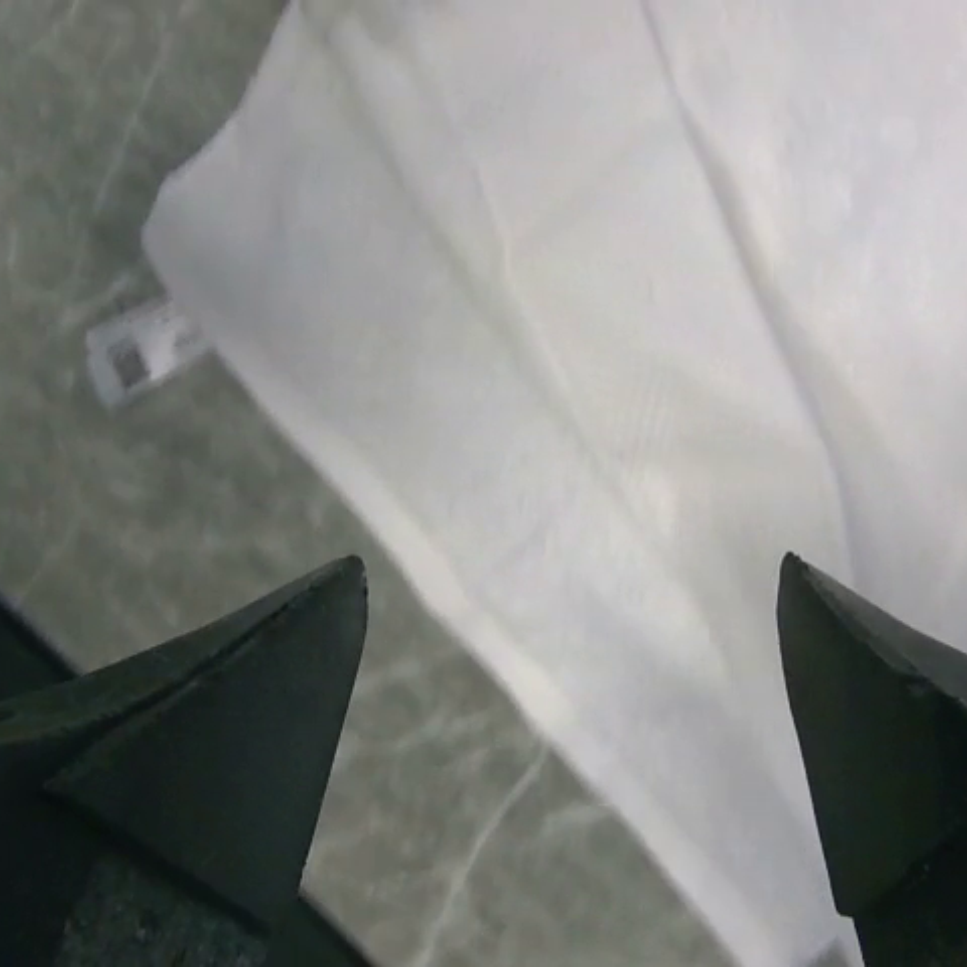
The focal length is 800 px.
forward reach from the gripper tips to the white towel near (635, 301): 15.1 cm
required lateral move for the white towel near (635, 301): right
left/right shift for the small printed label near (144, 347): 18.6 cm to the left
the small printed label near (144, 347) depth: 33.1 cm
